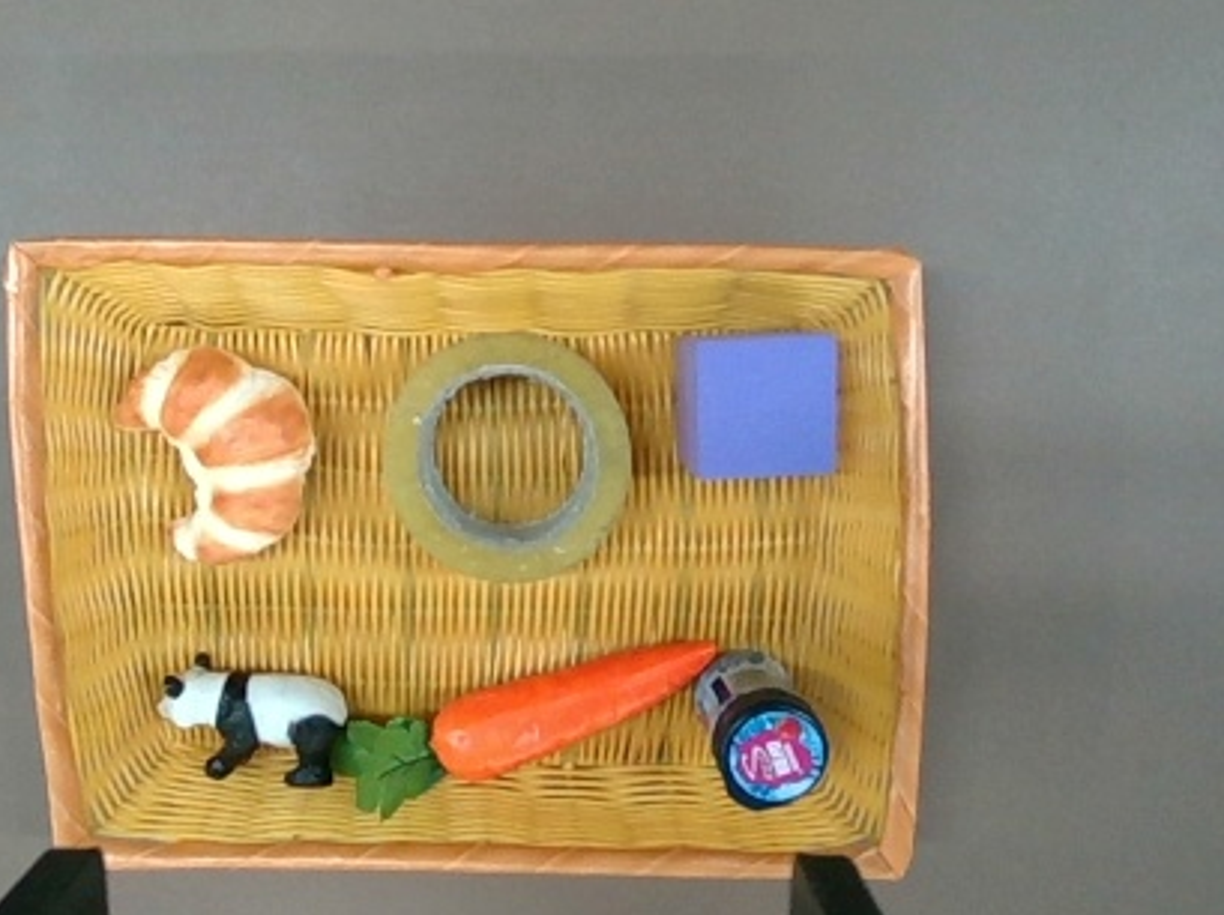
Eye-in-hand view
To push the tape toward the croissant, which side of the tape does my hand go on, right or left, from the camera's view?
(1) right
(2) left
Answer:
(1)
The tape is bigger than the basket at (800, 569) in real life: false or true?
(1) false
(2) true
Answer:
(1)
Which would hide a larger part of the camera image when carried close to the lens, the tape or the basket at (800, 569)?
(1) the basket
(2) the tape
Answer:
(1)
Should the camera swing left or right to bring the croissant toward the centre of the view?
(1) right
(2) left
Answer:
(2)
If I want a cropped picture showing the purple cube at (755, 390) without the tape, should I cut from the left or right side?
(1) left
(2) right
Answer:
(1)
